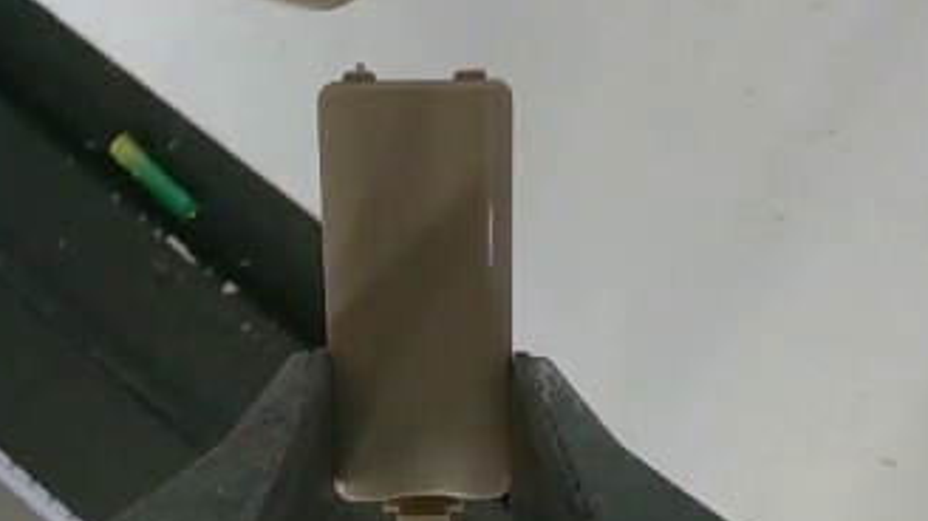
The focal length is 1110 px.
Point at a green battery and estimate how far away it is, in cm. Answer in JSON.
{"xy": [128, 151], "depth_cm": 43.9}
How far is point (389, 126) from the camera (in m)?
0.137
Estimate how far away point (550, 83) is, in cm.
39.3
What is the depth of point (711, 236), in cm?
38.5
